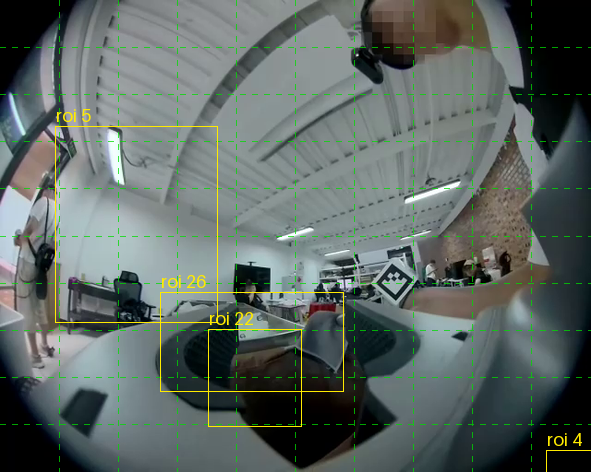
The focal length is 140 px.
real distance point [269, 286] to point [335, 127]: 3.84 m
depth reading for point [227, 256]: 3.47 m
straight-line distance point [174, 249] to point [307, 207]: 3.16 m
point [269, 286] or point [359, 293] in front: point [359, 293]
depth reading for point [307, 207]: 3.27 m
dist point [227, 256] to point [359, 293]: 3.23 m
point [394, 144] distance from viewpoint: 1.43 m
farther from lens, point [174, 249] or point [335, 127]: point [174, 249]
